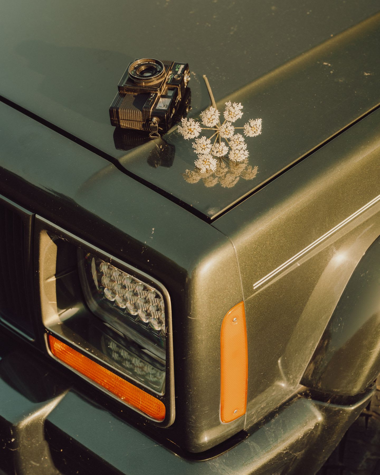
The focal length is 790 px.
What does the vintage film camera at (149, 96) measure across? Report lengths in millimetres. Probably around 112 millimetres.
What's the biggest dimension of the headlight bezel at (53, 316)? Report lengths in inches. About 12.1 inches, I think.
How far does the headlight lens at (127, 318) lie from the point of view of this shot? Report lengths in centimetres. About 102.7 centimetres.
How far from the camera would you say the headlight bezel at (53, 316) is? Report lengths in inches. The depth is 41.3 inches.
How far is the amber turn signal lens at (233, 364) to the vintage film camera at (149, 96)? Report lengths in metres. ~0.359 metres
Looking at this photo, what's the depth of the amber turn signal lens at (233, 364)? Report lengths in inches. Somewhere near 37.8 inches.
